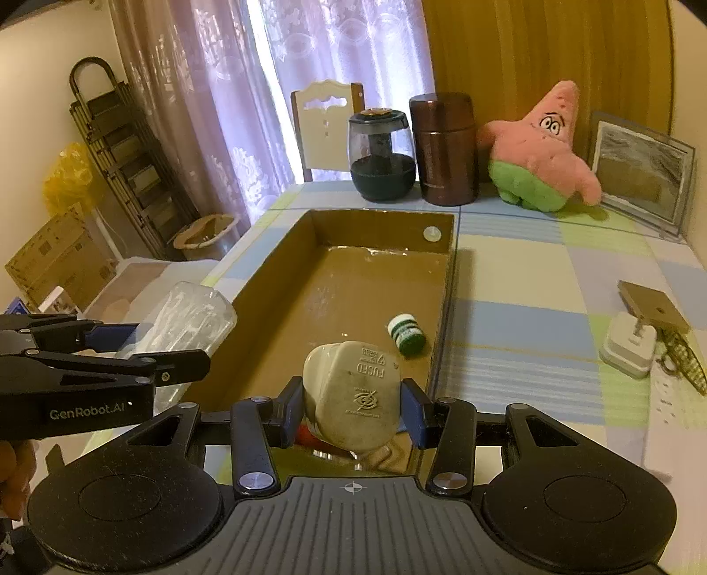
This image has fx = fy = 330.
Q: Moving the small bottle at (408, 338) and the beige fused plug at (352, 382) only sideways so that one eclipses the other as seen from the camera, which gets eclipsed, the small bottle at (408, 338) or the beige fused plug?
A: the small bottle
Q: Is it correct to say that the small bottle at (408, 338) sits nearer to the camera than the beige fused plug?
A: no
